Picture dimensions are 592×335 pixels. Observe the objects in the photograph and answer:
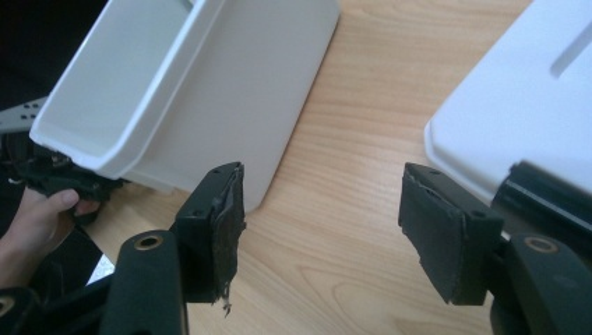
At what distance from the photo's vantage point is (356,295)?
18.8 centimetres

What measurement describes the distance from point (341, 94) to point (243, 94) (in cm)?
8.9

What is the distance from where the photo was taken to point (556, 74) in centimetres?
15.2

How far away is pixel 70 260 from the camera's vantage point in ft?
1.348

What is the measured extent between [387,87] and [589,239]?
15.3cm

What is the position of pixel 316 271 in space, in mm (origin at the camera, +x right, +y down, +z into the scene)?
(14, 72, 208)

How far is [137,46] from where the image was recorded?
0.982ft

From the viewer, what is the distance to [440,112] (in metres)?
0.174

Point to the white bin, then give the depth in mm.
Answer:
[231,90], 198 mm

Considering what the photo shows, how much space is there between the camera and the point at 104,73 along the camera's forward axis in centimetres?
28.1

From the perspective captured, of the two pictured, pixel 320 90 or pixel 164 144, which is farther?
pixel 320 90

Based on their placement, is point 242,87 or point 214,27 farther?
point 242,87

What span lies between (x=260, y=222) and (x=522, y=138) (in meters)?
0.183

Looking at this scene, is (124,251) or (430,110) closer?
(124,251)

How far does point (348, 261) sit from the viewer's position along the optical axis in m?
0.199

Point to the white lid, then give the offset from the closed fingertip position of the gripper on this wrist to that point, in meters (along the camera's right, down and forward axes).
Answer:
[515,110], offset (0.103, -0.035, 0.040)

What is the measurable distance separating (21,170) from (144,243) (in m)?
0.332

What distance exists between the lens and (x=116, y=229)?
36.2 cm

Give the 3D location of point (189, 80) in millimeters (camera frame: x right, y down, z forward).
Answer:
(-59, -48, 169)
